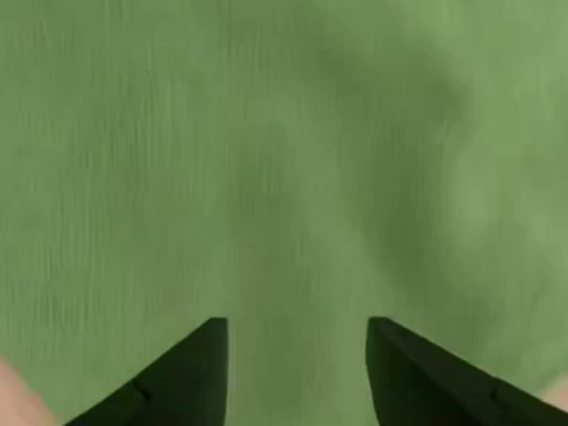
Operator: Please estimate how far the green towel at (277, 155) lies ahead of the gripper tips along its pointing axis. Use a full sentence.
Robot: Moving straight along its axis, the tool tip reaches the level of the green towel at (277, 155) after 43 millimetres.
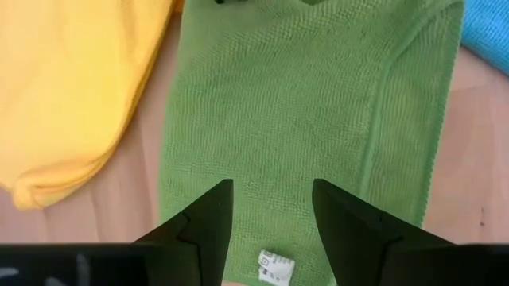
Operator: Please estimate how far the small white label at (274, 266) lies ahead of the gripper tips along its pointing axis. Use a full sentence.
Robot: Moving straight along its axis, the tool tip reaches the level of the small white label at (274, 266) after 32 millimetres.
